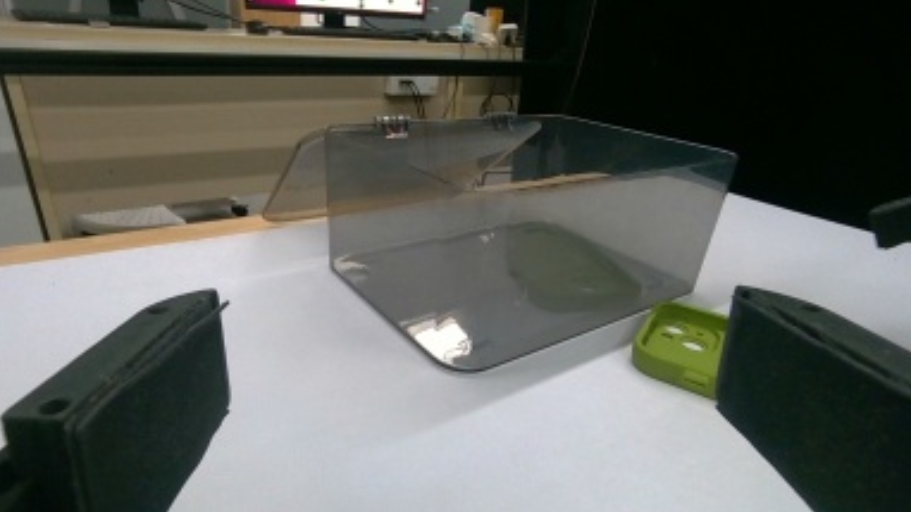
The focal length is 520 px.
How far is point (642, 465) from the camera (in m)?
0.213
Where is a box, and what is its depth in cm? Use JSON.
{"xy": [521, 222], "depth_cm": 23.8}
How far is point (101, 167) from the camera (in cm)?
125.6
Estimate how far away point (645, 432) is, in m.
0.233
